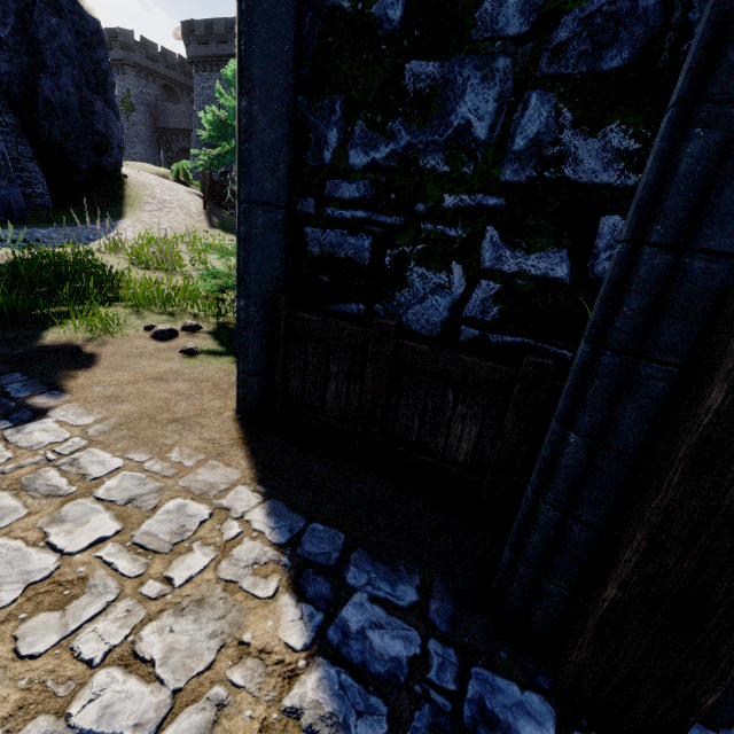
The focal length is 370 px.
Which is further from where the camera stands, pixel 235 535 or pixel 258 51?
pixel 258 51

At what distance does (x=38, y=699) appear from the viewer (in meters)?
1.35

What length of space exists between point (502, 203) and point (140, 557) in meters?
2.79

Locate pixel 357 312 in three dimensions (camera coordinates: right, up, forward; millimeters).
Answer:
(-73, 409, 2756)

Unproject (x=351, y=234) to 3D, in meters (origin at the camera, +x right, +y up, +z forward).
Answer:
(-0.11, 0.94, 2.60)

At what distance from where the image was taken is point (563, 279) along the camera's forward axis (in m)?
2.12

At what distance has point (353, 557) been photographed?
6.88 ft

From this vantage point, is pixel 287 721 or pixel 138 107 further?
pixel 138 107

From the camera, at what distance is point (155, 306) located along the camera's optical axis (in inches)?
238

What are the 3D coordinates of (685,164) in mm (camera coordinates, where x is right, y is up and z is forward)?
(954, 607, 1100)

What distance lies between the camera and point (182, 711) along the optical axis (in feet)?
4.51

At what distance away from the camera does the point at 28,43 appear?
1449 cm

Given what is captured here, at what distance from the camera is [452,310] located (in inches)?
96.1

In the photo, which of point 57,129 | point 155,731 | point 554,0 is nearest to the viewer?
point 155,731

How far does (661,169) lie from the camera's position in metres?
1.16

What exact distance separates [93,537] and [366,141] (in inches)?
112

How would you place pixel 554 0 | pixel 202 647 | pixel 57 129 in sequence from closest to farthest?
pixel 202 647 → pixel 554 0 → pixel 57 129

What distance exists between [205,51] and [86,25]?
27.9 metres

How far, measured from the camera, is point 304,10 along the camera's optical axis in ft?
7.66

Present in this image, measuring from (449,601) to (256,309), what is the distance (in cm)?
235

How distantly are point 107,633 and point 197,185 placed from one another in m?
34.0

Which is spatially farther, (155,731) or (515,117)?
(515,117)

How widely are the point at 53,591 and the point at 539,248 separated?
9.96 feet
